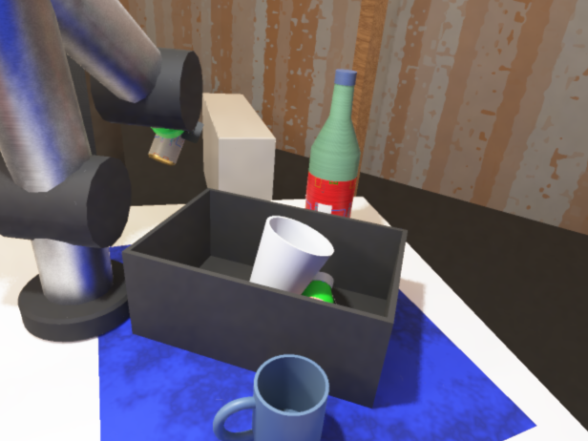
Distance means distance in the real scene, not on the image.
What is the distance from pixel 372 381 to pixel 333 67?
8.704ft

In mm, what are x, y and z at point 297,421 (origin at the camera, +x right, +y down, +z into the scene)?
(3, 168, 347)

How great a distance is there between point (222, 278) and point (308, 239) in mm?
144

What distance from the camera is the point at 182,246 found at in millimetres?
582

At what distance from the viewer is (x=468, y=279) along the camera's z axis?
6.104ft

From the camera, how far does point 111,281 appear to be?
538mm

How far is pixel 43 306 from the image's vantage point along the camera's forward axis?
49.7 cm

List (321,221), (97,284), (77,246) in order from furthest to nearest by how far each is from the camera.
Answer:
(321,221) → (97,284) → (77,246)

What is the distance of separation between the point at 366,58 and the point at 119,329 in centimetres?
176.6

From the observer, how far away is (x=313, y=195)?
0.642 m

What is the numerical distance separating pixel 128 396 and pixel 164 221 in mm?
205

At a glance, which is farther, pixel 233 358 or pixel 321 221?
pixel 321 221

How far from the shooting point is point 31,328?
0.492 meters

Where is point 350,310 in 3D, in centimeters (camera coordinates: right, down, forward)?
(5.5, 8.8, 40.4)

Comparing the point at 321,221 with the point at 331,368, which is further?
the point at 321,221

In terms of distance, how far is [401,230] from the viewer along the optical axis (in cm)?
56.1

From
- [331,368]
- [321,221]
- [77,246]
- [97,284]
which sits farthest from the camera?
[321,221]

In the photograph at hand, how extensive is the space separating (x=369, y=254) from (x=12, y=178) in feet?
1.432

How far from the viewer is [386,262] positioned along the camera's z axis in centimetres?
58.8

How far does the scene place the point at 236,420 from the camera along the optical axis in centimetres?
42.3

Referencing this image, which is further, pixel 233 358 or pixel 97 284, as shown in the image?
pixel 97 284

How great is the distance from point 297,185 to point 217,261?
200.9 centimetres

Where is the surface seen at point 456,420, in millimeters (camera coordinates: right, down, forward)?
(174, 214, 444)
